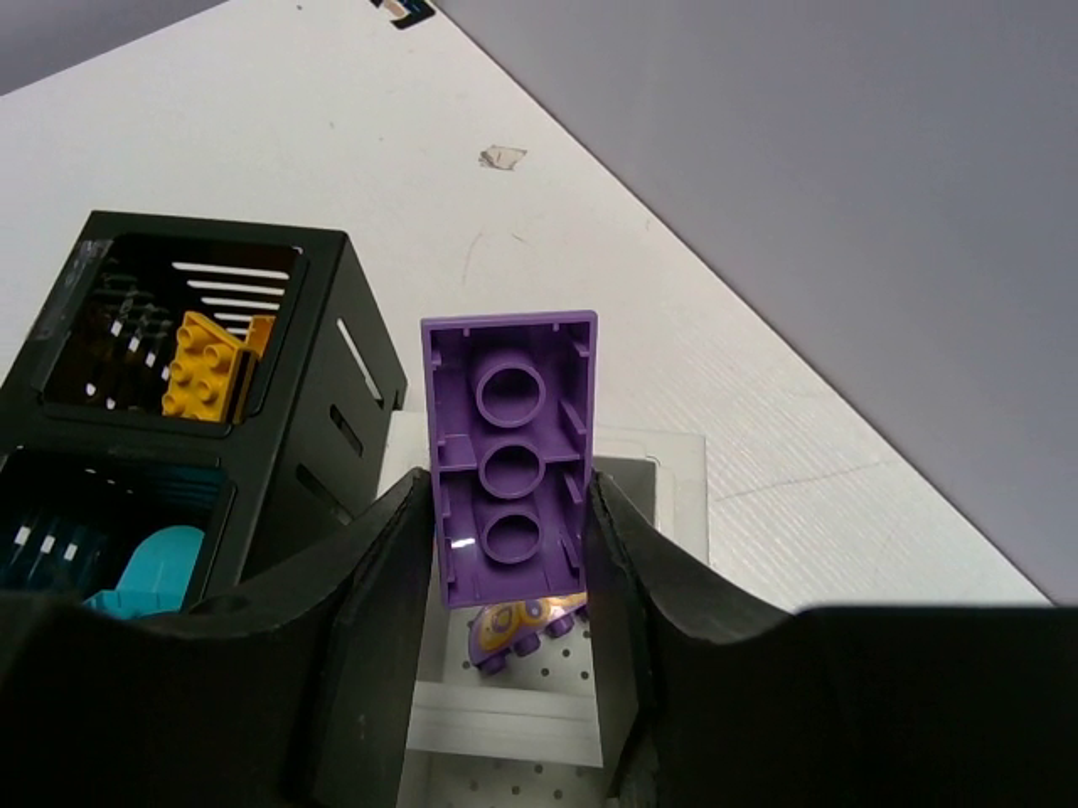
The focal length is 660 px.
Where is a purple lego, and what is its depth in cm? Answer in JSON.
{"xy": [511, 379], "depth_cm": 14.0}
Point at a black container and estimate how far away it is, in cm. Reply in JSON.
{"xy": [98, 472], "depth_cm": 24.0}
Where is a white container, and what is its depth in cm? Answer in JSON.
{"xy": [511, 736], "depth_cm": 18.2}
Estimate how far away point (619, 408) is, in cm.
36.9
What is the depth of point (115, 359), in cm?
26.3
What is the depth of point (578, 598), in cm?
27.0
